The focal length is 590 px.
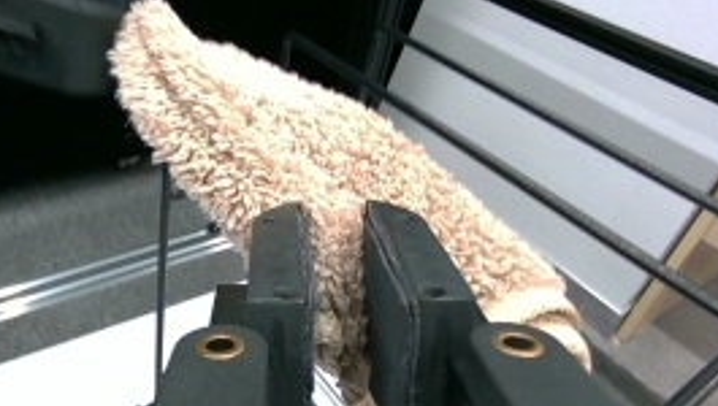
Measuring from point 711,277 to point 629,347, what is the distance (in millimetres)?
423

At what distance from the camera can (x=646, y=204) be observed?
1.32 m

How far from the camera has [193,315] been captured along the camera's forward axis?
44.7cm

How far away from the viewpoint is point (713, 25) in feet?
3.76

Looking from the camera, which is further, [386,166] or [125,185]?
[125,185]

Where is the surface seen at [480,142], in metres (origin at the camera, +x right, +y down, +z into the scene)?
(0.313, -0.160, 1.607)

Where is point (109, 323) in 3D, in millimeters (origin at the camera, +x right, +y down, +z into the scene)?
(-556, 269, 1250)

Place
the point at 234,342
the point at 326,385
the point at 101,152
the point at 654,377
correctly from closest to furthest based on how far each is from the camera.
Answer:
1. the point at 234,342
2. the point at 326,385
3. the point at 654,377
4. the point at 101,152

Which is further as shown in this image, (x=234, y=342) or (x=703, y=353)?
(x=703, y=353)

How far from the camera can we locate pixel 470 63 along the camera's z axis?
5.179 feet

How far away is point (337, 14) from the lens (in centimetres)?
162.1

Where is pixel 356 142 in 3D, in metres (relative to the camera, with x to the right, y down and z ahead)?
(-0.001, -0.012, 0.116)

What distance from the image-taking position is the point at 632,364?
55.52 inches

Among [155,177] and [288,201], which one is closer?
[288,201]

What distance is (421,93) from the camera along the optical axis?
172.2cm

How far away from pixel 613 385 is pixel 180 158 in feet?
4.63

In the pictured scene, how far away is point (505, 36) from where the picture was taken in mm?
1484

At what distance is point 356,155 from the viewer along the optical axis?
11.4 centimetres

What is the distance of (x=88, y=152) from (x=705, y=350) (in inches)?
63.46

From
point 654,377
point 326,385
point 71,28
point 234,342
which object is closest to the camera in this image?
point 234,342

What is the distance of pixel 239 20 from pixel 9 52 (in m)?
1.38

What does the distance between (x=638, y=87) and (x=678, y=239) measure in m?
0.32

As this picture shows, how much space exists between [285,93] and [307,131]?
14mm
